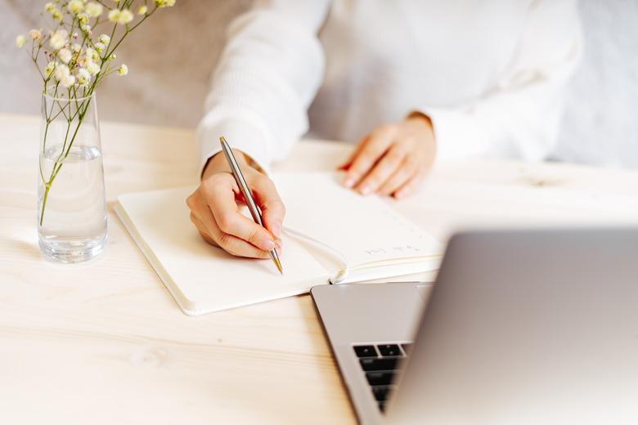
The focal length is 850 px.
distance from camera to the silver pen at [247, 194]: 29.2 inches
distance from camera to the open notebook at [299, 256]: 29.3 inches
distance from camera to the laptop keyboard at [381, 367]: 24.3 inches
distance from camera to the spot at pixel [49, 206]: 27.3 inches
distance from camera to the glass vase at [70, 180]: 27.1 inches
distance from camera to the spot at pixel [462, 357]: 20.1 inches
